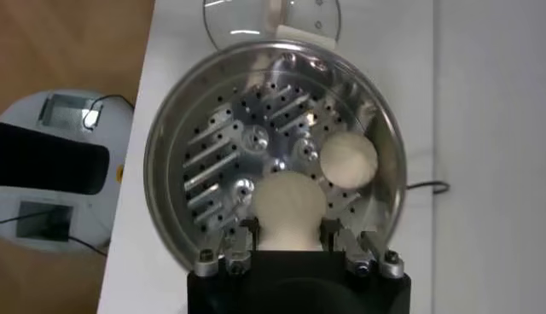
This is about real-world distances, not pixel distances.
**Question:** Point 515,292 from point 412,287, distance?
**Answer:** 16.9cm

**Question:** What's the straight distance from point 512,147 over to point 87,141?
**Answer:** 119.4cm

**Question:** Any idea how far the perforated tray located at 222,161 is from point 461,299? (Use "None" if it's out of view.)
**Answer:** 45.0cm

